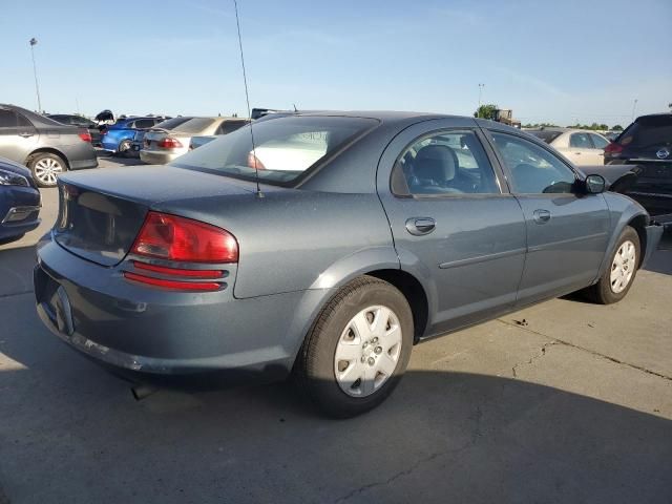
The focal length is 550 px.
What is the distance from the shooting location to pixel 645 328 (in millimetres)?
4211

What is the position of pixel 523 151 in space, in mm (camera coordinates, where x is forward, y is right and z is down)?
(3771, 1290, -690)

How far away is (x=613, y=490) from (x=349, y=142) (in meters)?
2.00

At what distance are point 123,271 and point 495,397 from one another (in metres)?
2.06

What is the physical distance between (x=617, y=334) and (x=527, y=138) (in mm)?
1617

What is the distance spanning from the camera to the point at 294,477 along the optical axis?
2291 mm

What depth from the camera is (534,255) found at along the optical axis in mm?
3514

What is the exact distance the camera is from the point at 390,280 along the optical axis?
2.87 metres

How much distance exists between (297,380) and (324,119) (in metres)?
1.61

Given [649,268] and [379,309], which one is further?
[649,268]

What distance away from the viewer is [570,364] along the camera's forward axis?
138 inches

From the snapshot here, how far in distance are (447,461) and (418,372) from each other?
87 cm

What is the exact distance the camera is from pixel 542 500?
2230 millimetres

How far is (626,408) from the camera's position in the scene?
9.80 feet

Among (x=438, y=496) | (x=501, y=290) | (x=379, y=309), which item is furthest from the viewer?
(x=501, y=290)

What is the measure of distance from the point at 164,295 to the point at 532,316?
125 inches

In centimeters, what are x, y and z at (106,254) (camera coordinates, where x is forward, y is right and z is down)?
(236, -99, 1)

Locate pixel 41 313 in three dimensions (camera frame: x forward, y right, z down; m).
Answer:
(2.76, -1.49, 0.31)

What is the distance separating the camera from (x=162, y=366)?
7.23 ft

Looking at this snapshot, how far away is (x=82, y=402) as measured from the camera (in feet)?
9.09

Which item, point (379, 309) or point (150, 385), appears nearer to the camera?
point (150, 385)

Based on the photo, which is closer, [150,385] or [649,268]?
[150,385]

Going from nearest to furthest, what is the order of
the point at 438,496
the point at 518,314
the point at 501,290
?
the point at 438,496, the point at 501,290, the point at 518,314
